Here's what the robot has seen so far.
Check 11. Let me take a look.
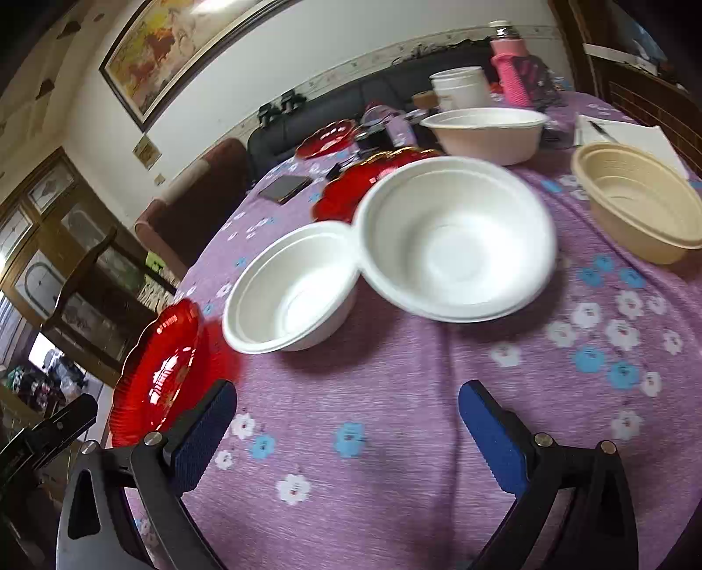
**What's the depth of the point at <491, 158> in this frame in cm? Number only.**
21.1

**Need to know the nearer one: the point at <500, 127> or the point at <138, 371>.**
point at <500, 127>

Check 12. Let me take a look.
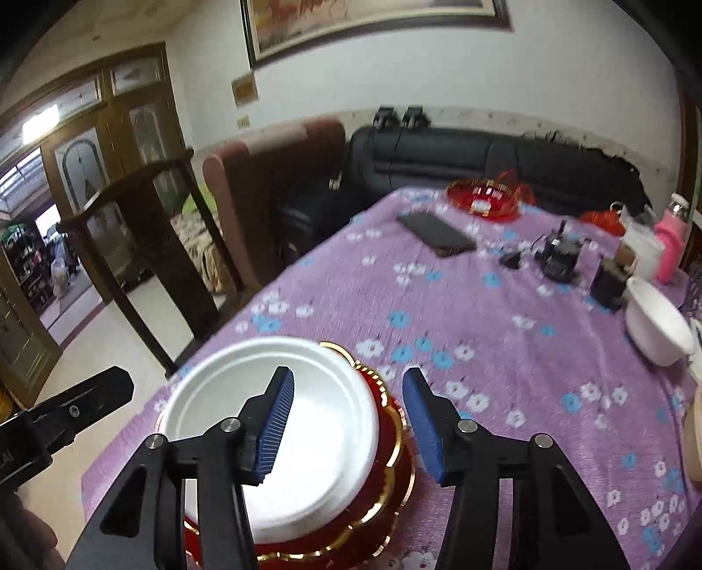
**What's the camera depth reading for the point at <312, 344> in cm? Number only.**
17.3

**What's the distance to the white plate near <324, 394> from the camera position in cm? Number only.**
16.5

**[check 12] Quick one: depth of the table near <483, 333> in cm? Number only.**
26.6

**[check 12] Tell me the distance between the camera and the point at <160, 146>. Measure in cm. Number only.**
206.4

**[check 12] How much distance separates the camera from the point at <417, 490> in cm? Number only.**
16.0

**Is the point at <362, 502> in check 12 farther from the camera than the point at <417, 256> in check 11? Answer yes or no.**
No

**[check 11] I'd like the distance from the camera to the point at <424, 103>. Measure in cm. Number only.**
27.8

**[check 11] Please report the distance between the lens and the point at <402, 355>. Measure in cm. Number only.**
16.9

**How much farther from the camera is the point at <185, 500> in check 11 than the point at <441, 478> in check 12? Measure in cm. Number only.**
9.5

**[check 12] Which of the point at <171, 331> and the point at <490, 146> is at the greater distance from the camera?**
point at <171, 331>

